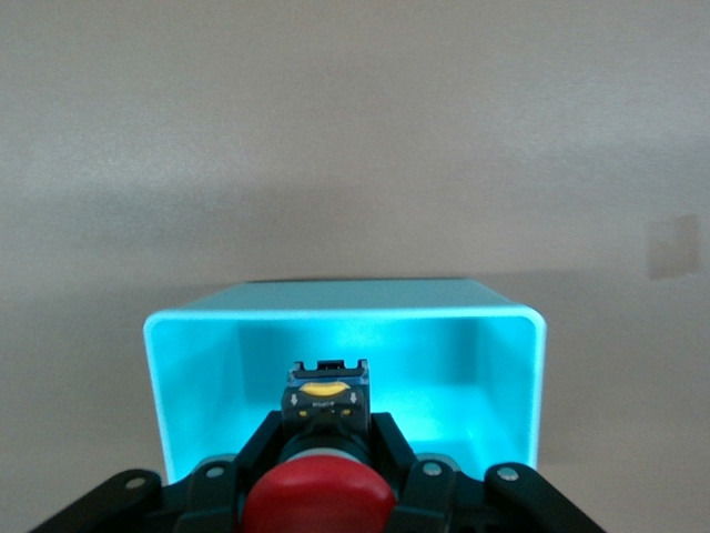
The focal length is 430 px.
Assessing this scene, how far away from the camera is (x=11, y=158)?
21.4cm

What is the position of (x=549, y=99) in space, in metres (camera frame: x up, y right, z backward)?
(0.078, 0.087, -0.194)

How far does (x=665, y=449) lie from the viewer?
0.756 ft

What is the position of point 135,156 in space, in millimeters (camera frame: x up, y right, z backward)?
(57, -109, -210)

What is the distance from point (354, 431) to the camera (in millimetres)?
130

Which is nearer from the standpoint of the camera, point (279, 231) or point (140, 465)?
point (279, 231)

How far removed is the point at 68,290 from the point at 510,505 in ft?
0.769

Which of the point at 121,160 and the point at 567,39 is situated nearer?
the point at 567,39

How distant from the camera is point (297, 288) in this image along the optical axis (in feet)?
0.665

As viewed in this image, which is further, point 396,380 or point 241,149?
point 396,380

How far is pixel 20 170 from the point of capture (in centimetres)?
21.5

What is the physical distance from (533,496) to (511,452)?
0.289 ft

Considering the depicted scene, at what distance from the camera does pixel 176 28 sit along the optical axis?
196mm

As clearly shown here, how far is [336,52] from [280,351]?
0.149 metres

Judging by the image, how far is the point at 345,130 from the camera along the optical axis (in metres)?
0.202

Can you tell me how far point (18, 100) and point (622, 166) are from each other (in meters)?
0.291

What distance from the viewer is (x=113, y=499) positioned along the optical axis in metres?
0.103

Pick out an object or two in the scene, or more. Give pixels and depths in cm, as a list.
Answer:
- red button (318, 498): 9.7 cm
